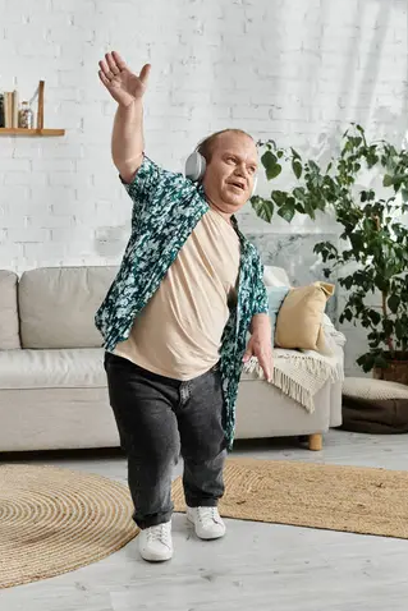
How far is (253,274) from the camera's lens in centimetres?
261

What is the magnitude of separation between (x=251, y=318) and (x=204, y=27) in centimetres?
258

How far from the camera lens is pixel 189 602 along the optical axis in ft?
7.28

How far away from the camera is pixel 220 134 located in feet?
8.34

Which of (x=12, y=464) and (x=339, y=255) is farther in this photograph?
(x=339, y=255)

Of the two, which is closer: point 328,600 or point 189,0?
point 328,600

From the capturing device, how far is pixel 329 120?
4.94 meters

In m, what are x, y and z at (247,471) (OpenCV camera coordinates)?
(0.16, 0.62, 3.43)

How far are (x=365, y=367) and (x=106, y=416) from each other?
1.60 m

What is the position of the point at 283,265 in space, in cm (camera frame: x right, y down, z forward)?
(43, -22, 493)

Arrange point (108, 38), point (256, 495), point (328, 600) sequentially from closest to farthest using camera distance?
1. point (328, 600)
2. point (256, 495)
3. point (108, 38)

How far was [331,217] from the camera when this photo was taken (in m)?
5.02

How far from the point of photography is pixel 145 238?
2.45 metres

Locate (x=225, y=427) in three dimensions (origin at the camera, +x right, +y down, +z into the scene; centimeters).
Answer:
(6, 36, 268)

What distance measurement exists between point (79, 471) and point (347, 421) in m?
1.34

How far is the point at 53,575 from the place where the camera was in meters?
2.40

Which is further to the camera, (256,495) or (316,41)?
(316,41)

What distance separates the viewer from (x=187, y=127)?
476cm

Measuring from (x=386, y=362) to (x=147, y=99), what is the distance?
1826 mm

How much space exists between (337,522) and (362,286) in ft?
6.77

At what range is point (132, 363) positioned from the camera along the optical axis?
8.09ft

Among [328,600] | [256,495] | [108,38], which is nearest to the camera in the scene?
[328,600]

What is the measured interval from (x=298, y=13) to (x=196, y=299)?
115 inches
